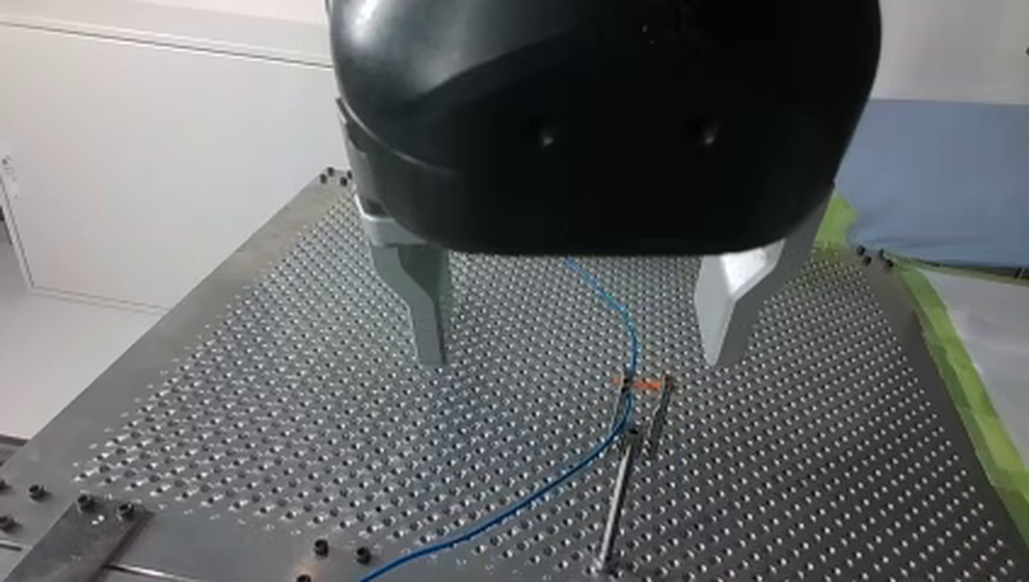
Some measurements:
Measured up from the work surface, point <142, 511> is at 0 inches.
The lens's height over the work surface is 17 inches.
